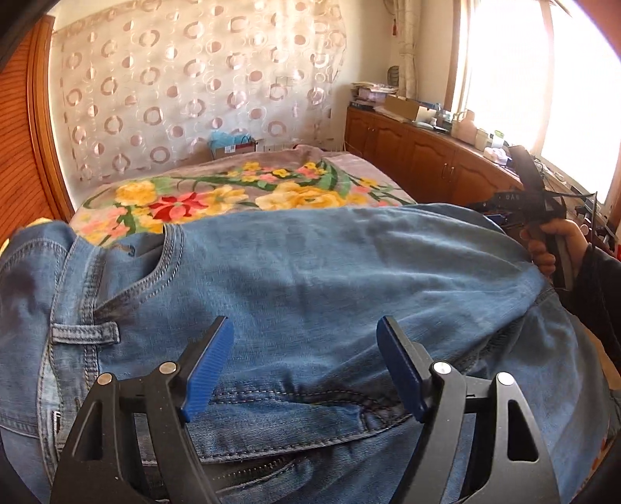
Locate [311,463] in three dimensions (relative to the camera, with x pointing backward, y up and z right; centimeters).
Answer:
(-7.5, -8.6, 0.3)

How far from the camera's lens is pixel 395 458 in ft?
0.242

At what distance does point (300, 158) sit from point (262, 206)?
0.474 m

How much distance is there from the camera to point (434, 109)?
4.029ft

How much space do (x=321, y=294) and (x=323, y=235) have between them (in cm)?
5.8

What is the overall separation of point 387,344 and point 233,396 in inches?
2.84

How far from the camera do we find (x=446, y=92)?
118.9 centimetres

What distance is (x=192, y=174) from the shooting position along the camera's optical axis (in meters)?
0.917

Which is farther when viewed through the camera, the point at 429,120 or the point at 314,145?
the point at 314,145

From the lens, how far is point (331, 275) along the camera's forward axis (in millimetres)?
159

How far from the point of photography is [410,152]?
133.6 cm

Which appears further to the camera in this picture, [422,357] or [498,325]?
[498,325]

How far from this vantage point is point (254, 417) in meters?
0.085

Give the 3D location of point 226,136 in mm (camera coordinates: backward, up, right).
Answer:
(-1494, 901, -569)

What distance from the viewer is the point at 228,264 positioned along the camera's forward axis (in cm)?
14.8

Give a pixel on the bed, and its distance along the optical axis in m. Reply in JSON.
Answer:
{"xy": [240, 194], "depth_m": 0.816}

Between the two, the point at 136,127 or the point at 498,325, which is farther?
the point at 136,127

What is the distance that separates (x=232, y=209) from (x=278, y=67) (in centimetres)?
134.5
